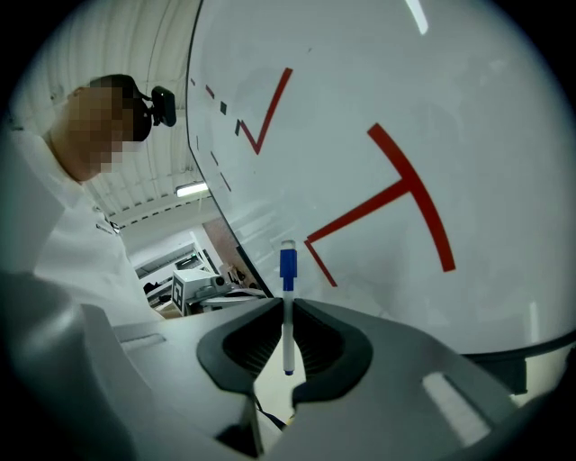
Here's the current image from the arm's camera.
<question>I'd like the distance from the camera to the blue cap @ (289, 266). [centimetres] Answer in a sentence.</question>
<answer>The camera sees the blue cap @ (289, 266) at a depth of 11.5 centimetres.</answer>
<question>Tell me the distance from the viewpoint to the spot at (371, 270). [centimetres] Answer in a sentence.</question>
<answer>The depth of the spot at (371, 270) is 12.7 centimetres.</answer>
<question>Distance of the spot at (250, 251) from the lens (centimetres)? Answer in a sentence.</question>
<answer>Measured from the camera, the spot at (250, 251) is 42.5 centimetres away.</answer>
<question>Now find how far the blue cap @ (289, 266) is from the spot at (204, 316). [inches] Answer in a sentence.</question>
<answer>The distance of the spot at (204, 316) from the blue cap @ (289, 266) is about 2.9 inches.</answer>
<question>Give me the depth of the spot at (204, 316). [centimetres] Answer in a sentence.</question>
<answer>The spot at (204, 316) has a depth from the camera of 6.3 centimetres.</answer>
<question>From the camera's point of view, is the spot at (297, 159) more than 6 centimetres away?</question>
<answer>yep</answer>
